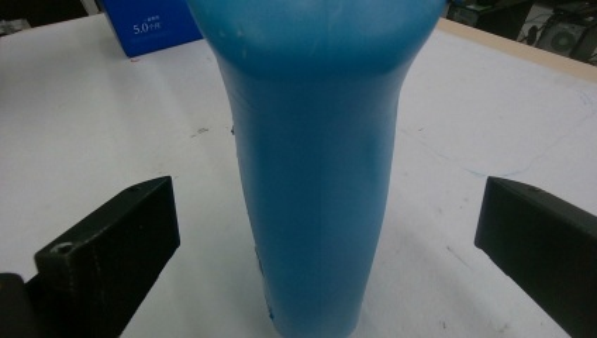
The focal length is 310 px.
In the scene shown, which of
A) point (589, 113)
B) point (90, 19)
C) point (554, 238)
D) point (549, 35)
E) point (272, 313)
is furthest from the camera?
point (549, 35)

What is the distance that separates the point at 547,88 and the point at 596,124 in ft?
0.194

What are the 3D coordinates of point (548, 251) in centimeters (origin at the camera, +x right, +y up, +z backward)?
(5.9, -1.9, -7.1)

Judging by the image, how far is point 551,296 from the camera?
0.232 feet

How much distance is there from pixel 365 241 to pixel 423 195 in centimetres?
13.2

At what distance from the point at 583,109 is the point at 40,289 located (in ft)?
1.221

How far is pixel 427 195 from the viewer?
0.206 metres

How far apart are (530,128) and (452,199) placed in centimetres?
11.5

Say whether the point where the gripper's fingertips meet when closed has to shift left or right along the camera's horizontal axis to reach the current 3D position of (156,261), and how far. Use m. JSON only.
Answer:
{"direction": "left", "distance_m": 0.047}

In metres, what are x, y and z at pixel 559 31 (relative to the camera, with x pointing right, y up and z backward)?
(1.118, 0.585, -1.301)

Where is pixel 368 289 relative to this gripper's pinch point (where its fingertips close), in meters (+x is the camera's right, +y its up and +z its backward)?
(0.029, -0.058, -0.050)

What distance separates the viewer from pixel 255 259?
0.178 m

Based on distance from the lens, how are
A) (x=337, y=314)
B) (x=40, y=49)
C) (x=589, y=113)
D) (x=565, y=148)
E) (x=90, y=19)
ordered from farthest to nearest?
(x=90, y=19), (x=40, y=49), (x=589, y=113), (x=565, y=148), (x=337, y=314)

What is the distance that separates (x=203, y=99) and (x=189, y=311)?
0.684 ft

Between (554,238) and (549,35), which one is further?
(549,35)

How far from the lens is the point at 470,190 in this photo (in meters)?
0.207

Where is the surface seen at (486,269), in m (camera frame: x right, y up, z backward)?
(0.103, -0.056, -0.167)

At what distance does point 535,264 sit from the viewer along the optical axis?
0.075 m

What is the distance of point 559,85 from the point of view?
296mm

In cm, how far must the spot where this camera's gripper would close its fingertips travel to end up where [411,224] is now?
10.3

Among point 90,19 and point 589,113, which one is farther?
point 90,19

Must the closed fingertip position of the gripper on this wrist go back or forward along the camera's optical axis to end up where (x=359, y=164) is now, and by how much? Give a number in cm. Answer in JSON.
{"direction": "back", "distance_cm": 4.3}

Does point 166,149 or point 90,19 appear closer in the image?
point 166,149

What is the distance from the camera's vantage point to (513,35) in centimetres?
144.0

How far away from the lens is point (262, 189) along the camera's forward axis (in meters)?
0.076

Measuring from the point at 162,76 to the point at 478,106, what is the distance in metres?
0.326

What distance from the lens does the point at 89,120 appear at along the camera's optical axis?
0.287 m
